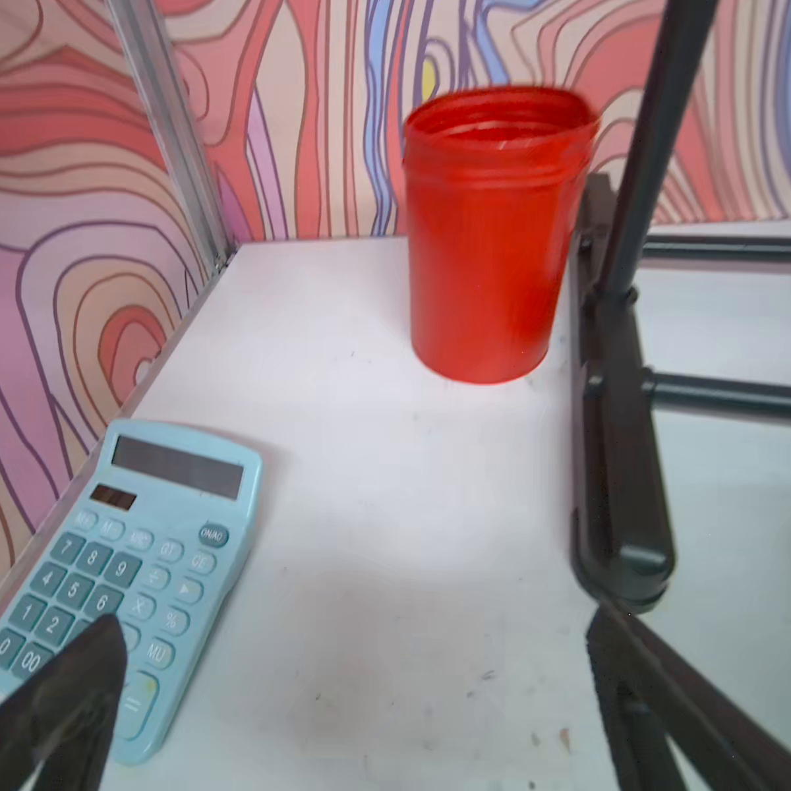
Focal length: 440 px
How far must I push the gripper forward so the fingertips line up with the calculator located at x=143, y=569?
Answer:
Approximately 4.3 in.
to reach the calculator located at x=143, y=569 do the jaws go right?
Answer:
No.
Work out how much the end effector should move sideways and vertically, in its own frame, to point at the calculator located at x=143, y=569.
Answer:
4.1 in left, then 4.0 in down.
